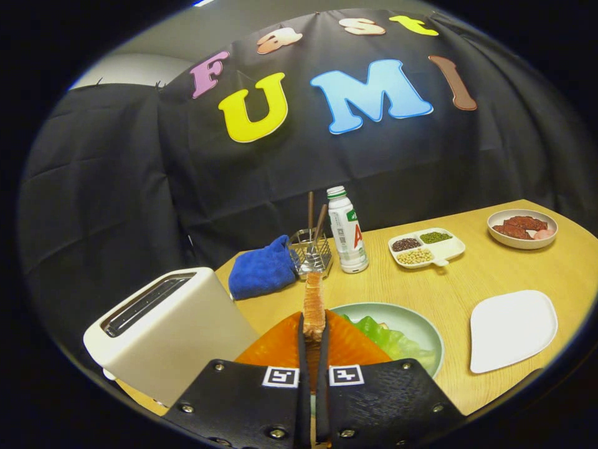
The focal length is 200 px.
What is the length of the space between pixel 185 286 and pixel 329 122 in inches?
25.68

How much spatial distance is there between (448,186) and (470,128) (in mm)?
268

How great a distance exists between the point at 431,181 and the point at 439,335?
22.43 inches

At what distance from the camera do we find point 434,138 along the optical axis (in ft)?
1.604

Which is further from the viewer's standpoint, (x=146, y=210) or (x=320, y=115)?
(x=146, y=210)

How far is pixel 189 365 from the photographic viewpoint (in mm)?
127

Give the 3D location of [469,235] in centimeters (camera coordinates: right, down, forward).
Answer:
(43.8, 2.7, 38.9)

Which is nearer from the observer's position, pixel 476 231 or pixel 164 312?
pixel 164 312

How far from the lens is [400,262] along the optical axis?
378mm

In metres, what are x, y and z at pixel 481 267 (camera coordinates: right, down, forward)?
(0.344, 0.090, 0.263)

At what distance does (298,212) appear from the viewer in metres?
0.732

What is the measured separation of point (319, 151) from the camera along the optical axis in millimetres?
636

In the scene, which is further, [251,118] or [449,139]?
[251,118]

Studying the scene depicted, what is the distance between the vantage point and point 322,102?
1.880ft

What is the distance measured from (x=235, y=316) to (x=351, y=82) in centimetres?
78.5

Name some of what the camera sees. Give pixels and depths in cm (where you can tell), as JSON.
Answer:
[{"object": "leafy greens", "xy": [387, 338], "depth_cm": 18.2}, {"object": "white tray", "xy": [510, 329]}, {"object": "green plate", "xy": [416, 325], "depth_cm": 19.1}, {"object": "toaster", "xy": [170, 330], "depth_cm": 13.1}]

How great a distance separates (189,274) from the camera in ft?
0.699

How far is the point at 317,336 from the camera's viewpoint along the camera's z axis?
0.101 meters
